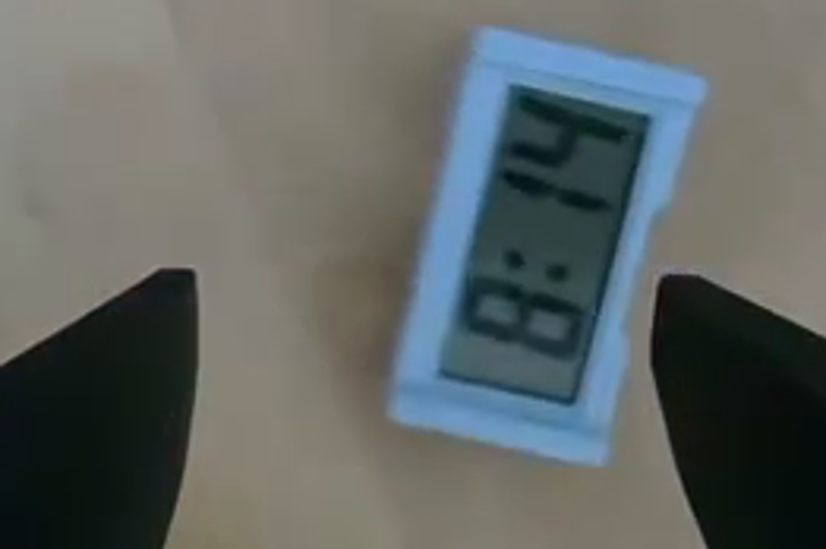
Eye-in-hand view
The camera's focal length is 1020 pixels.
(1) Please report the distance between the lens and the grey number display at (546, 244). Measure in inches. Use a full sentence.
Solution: From where the picture was taken, the grey number display at (546, 244) is about 6.5 in away.
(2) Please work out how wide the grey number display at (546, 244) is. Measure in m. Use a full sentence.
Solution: The estimated width of the grey number display at (546, 244) is 0.035 m.
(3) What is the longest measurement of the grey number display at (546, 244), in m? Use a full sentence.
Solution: The estimated length of the grey number display at (546, 244) is 0.064 m.
